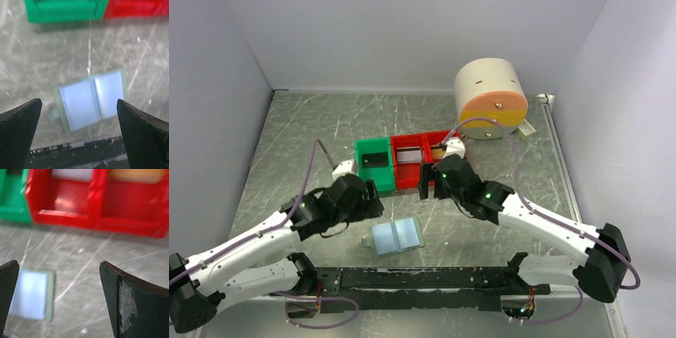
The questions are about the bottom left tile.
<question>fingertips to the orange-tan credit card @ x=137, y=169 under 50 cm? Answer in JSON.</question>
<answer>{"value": true}</answer>
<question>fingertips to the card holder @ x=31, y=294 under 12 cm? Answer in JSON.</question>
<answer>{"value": false}</answer>
